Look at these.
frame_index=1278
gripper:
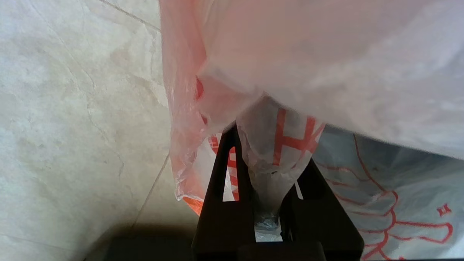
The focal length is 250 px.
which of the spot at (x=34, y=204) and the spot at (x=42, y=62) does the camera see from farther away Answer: spot at (x=34, y=204)
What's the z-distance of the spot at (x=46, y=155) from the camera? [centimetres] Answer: 44.3
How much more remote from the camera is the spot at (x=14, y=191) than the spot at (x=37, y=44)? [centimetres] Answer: 15.3
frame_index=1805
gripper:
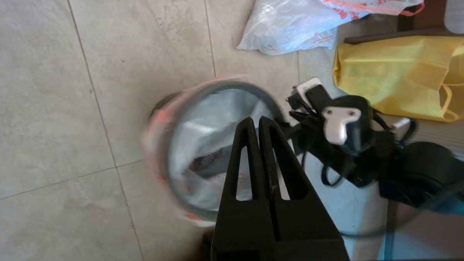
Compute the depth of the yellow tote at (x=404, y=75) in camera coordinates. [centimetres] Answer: 71.3
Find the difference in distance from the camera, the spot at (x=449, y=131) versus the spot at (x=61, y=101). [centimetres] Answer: 12.2
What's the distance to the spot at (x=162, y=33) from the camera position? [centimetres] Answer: 62.1
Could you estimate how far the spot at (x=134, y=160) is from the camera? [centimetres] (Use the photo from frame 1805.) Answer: 65.1
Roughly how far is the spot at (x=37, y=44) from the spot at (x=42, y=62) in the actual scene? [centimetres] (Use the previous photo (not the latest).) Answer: 2.6
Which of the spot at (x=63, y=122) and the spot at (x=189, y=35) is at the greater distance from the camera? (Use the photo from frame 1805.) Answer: spot at (x=189, y=35)
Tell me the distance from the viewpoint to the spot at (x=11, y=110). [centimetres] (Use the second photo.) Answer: 52.1
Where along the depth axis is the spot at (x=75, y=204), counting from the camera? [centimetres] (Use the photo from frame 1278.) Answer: 51.6
